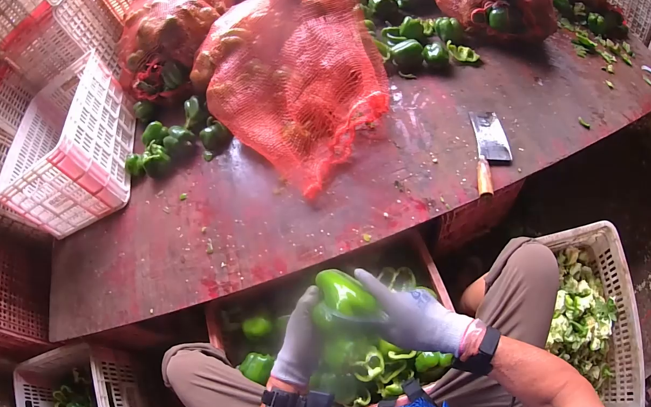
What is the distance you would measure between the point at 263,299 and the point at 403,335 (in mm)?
425

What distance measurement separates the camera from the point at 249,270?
0.654 m

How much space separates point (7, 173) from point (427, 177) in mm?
1142

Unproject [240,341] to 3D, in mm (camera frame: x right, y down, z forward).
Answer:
(-191, 323, 713)

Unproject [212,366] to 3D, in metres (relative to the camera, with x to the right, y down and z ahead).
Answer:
(-0.192, 0.289, 0.514)

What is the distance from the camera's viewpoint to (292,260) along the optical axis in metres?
0.648

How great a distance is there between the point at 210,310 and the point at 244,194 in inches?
11.02

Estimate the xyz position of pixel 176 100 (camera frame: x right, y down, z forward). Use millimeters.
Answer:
(-473, -340, 966)

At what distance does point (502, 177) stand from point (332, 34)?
0.487 meters

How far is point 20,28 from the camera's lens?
62.7cm

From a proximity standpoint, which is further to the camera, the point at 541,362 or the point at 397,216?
the point at 397,216

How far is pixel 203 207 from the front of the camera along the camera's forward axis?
2.491 ft

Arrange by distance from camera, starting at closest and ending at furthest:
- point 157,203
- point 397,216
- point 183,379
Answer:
point 183,379 < point 397,216 < point 157,203

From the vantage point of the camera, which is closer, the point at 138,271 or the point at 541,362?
the point at 541,362

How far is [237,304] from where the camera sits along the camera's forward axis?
740mm

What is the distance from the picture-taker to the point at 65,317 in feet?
2.214

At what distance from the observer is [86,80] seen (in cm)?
72.5

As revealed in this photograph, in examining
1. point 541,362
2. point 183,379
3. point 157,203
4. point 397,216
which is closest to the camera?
point 541,362

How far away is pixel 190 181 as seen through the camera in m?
0.803

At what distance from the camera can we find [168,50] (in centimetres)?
82.1

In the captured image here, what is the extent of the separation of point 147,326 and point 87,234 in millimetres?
333

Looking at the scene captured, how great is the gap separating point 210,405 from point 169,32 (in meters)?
0.928

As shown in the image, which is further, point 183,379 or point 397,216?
point 397,216
